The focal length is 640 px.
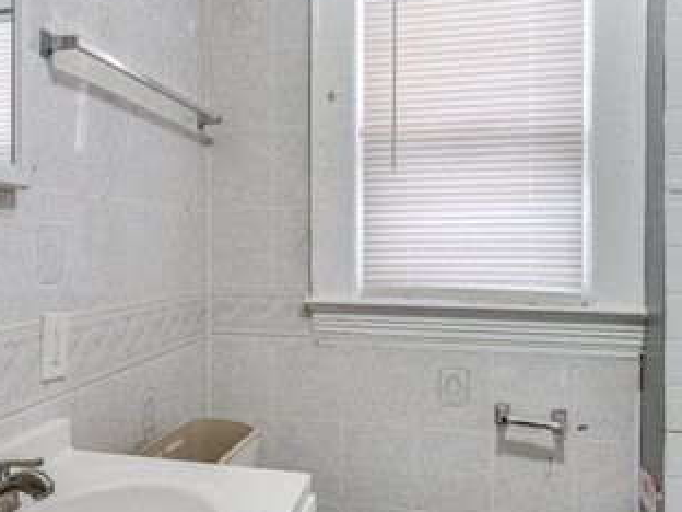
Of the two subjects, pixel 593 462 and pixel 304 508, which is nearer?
pixel 304 508

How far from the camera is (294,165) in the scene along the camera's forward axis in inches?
73.4

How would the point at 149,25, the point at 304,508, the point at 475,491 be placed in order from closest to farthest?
the point at 304,508 → the point at 149,25 → the point at 475,491

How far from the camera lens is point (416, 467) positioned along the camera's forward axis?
1824 millimetres

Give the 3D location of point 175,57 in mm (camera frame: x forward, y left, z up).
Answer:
(1683, 450, 533)

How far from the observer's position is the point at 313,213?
1840 millimetres

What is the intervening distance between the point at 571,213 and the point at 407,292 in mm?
470

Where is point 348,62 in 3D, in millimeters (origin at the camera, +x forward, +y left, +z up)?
(1821, -12, 545)

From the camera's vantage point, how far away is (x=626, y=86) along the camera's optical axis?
1.72m

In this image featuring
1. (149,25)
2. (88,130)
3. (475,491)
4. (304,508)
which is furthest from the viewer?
(475,491)

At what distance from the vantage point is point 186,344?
1.74 m

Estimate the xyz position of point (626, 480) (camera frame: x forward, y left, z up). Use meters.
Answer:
(1.74, -0.72, -0.58)

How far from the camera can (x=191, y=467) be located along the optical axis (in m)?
1.09

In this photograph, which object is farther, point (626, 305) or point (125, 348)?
point (626, 305)

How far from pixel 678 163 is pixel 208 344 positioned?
131cm

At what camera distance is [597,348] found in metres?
1.74

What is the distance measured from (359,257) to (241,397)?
0.55 m

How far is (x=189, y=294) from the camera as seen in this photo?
5.75 ft

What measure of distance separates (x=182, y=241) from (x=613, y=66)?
120cm

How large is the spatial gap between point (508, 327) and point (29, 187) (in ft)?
4.09

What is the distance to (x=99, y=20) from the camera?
4.27 ft

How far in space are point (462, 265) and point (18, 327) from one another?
45.7 inches

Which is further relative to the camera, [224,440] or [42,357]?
[224,440]
